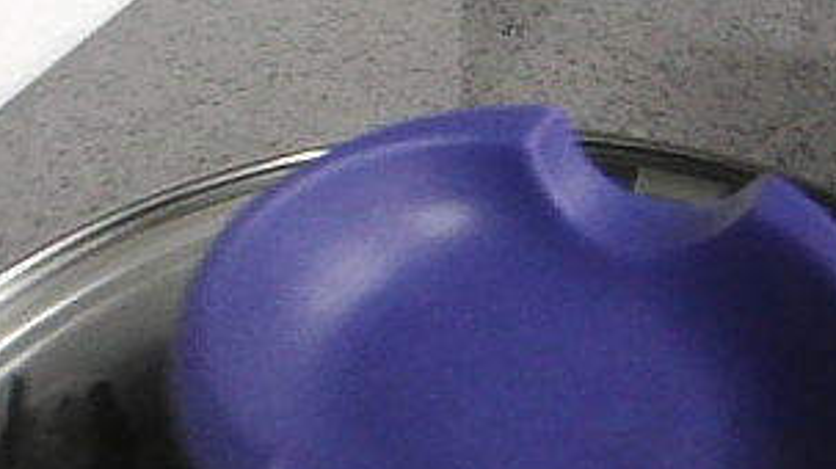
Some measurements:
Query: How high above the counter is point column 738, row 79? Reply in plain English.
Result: Relative to the counter, the height of point column 738, row 79 is 0.0 inches.
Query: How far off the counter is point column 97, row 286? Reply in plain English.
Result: Measured up from the counter, point column 97, row 286 is at 5.8 inches.
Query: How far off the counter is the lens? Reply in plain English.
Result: The lens's height over the counter is 10.9 inches.
